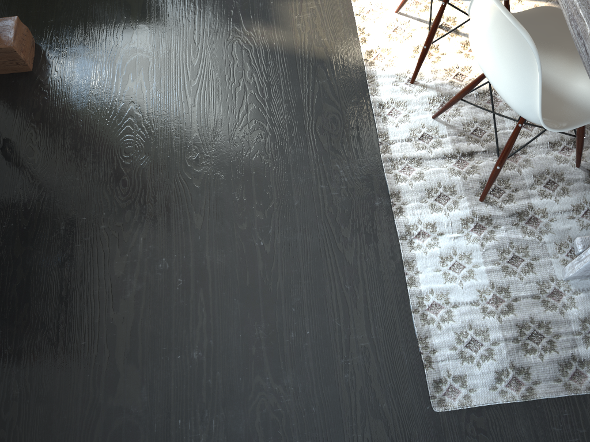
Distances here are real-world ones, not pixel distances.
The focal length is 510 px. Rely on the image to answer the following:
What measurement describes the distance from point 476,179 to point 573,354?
667 millimetres

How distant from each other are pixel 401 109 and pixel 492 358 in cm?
99

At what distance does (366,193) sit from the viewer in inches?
74.6

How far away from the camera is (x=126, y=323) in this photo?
1752mm

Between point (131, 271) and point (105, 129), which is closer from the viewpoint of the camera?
point (131, 271)

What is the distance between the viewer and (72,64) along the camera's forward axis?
88.2 inches

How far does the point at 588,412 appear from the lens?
1549 mm

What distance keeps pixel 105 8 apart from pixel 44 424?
179 centimetres

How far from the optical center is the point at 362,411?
1.59 m

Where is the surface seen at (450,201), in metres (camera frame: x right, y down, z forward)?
(0.56, -0.07, 1.85)

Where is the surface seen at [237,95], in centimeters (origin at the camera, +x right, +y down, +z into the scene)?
(-24, -52, 211)

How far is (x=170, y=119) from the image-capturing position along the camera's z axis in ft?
6.84

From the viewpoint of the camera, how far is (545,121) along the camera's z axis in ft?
4.81

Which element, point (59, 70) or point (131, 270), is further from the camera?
point (59, 70)

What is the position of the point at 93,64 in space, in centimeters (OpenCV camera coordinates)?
(-88, -68, 223)

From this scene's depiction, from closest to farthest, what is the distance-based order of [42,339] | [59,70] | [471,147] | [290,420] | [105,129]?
1. [290,420]
2. [42,339]
3. [471,147]
4. [105,129]
5. [59,70]

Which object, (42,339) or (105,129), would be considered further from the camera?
(105,129)

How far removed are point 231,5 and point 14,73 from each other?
1002 mm

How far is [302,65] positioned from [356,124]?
1.21 ft

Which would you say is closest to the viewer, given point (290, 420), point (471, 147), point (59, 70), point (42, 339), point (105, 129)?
point (290, 420)

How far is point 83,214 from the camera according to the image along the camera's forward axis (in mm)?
1934

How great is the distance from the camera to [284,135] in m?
2.02

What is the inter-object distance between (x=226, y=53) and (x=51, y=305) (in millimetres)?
1237
